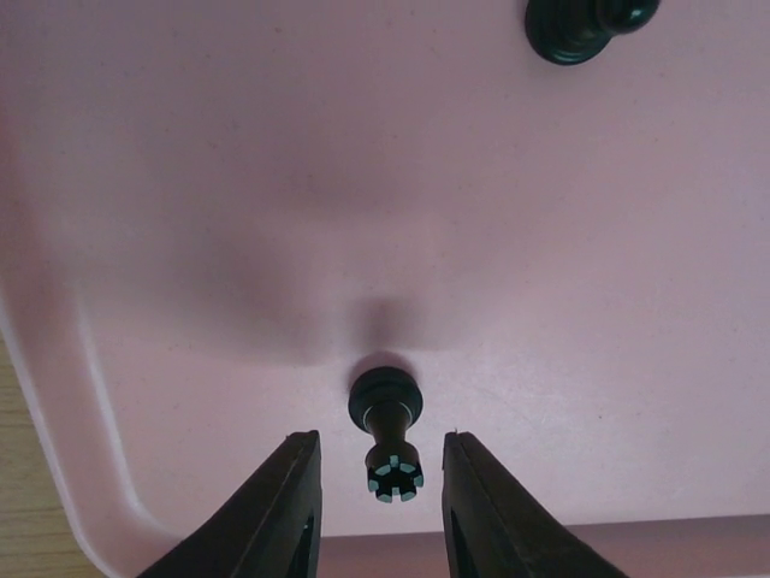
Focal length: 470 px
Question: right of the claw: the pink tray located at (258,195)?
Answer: no

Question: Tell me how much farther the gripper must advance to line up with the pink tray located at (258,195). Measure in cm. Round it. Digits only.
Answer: 2

